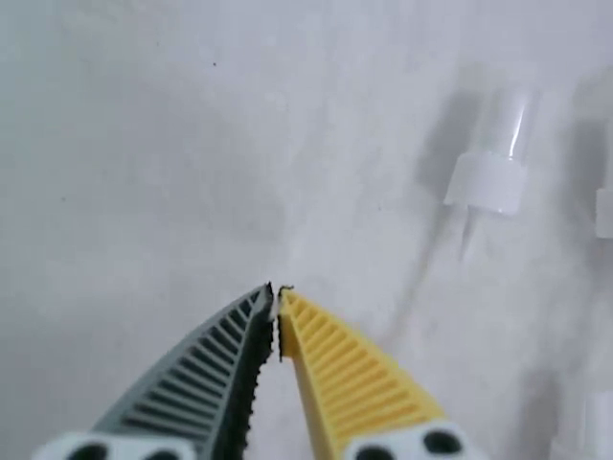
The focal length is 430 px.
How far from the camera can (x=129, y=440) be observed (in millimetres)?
74

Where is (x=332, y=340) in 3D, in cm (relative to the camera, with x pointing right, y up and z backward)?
(0.8, -2.8, -10.6)

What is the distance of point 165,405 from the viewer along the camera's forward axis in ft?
0.275

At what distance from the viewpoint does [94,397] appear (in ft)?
0.514

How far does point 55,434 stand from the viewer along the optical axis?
0.159 m

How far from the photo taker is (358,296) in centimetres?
15.2

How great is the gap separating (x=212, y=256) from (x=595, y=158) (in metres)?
0.134

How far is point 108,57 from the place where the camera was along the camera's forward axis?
0.466 ft

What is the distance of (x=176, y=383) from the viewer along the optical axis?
8.9cm

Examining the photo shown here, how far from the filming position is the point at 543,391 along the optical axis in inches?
6.17

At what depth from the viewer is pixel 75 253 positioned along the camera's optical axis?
0.493 feet

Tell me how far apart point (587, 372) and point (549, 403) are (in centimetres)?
1.8

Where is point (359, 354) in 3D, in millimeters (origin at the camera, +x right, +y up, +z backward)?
(14, -30, -102)

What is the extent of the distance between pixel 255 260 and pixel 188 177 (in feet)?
0.118

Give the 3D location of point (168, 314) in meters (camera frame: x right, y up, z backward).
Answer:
(-0.046, -0.031, -0.153)

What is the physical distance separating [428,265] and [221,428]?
9.5 centimetres

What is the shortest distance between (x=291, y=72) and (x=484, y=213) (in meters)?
0.080

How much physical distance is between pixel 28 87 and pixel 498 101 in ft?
0.507

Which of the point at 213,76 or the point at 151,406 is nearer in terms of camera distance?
the point at 151,406

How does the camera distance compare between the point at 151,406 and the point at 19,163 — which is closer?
the point at 151,406

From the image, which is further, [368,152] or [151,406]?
[368,152]
